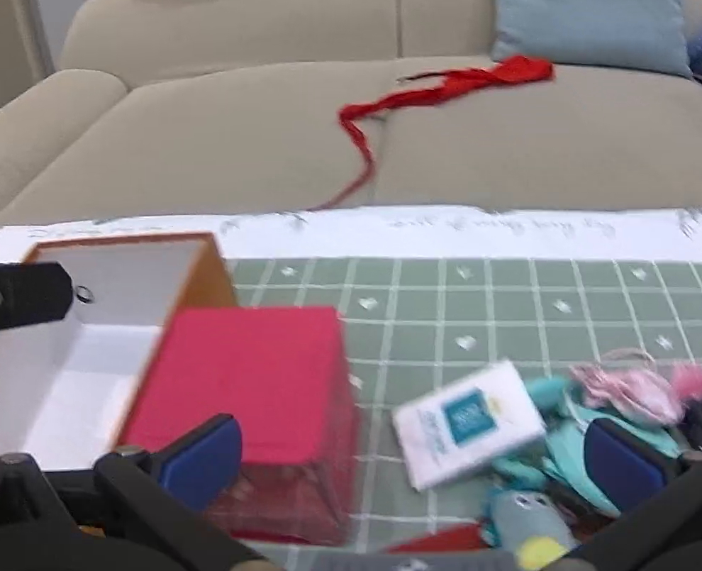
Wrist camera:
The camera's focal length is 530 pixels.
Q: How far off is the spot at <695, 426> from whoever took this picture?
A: Maybe 331 mm.
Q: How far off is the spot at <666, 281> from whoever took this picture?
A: Maybe 481 mm.
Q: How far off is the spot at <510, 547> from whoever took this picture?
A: Maybe 280 mm.
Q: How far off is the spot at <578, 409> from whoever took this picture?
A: Maybe 342 mm.
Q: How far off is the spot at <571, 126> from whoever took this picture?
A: Maybe 742 mm.
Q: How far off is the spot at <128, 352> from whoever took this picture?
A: Maybe 499 mm.
